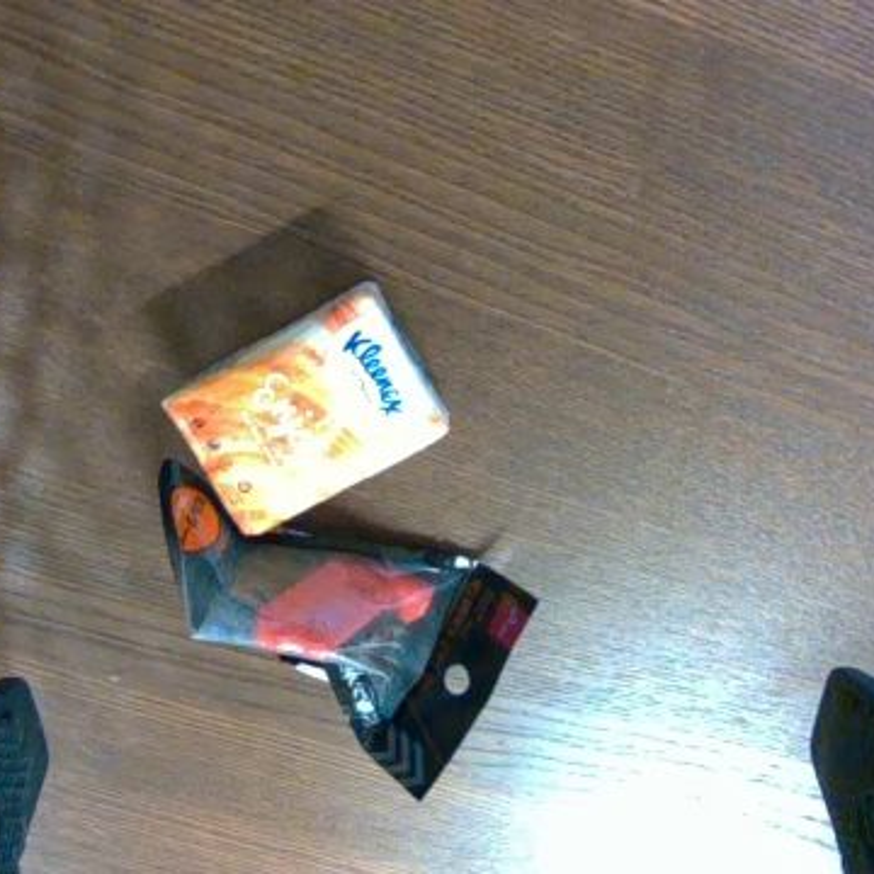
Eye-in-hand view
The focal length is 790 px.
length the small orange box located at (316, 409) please 75 mm.
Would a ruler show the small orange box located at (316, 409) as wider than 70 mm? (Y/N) N.
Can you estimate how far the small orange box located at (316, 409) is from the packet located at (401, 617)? 80 mm.
